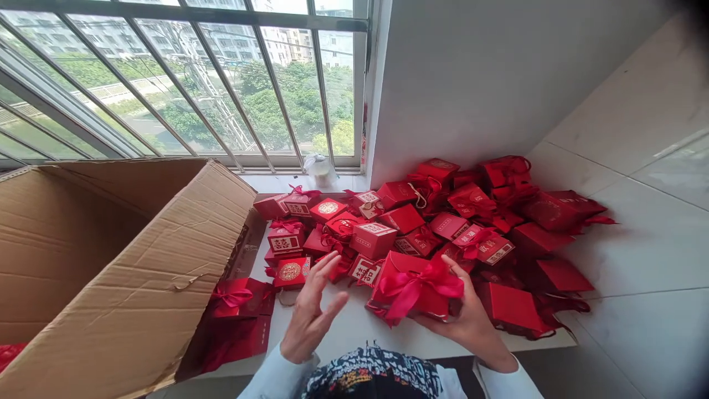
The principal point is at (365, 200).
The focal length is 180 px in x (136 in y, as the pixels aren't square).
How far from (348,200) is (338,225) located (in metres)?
0.203

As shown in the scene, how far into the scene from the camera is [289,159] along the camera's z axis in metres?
0.761

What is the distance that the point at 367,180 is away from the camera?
77.8 centimetres

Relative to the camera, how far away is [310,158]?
1.904 ft

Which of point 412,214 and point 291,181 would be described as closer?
point 412,214

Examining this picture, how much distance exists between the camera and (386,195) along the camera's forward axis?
1.826 ft

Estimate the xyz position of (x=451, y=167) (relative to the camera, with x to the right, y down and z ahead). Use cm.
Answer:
(25.2, -12.7, 51.5)

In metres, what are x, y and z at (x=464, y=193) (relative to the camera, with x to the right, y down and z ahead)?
(0.276, -0.023, 0.492)

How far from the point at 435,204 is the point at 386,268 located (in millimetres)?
386

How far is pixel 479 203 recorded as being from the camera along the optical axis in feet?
1.542

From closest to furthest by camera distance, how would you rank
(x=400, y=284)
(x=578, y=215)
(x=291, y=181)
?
(x=400, y=284)
(x=578, y=215)
(x=291, y=181)

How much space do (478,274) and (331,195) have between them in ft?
2.041

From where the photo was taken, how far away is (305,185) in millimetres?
910

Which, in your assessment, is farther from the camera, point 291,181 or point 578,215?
point 291,181

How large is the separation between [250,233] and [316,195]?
29.6 cm

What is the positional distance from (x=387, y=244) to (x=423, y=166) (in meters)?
0.326

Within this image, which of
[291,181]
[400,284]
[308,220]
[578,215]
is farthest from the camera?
[291,181]

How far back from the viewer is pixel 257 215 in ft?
2.158

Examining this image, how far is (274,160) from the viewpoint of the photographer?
0.765 metres

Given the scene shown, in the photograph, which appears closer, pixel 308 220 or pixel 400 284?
pixel 400 284

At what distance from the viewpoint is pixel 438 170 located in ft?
1.689

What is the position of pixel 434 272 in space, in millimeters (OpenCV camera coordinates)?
(94, 133, 242)

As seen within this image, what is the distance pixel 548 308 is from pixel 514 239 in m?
0.241
